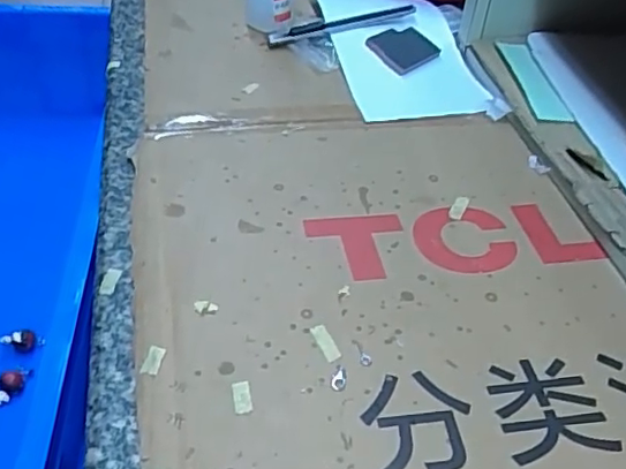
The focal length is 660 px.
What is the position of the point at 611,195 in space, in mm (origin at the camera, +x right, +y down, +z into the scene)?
(181, -24, 404)

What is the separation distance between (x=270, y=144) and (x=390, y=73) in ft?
0.432

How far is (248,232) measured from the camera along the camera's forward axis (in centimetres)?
37.6

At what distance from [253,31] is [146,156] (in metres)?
0.184

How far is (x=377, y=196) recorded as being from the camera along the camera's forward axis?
15.89 inches

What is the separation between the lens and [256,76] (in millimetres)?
500

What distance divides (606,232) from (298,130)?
0.203 m

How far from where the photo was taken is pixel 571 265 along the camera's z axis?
0.378 m

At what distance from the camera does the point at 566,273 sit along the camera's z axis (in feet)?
1.224

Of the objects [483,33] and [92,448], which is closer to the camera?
[92,448]

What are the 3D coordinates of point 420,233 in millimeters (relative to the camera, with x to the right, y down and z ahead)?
(62, -1, 384)

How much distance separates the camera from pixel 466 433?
293mm

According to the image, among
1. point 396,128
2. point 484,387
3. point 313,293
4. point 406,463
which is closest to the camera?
point 406,463

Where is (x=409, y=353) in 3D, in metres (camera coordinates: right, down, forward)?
(0.047, 0.058, 0.322)

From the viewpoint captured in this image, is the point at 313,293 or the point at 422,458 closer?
the point at 422,458

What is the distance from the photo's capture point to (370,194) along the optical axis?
406mm

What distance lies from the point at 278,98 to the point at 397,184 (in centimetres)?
11.8

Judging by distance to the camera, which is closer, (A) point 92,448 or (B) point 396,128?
(A) point 92,448

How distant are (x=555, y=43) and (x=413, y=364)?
33.1 cm

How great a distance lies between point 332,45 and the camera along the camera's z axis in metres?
0.533

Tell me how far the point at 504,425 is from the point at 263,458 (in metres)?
0.108

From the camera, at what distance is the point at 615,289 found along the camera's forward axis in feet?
1.205

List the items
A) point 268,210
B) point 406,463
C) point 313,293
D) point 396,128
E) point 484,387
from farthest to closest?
point 396,128 → point 268,210 → point 313,293 → point 484,387 → point 406,463
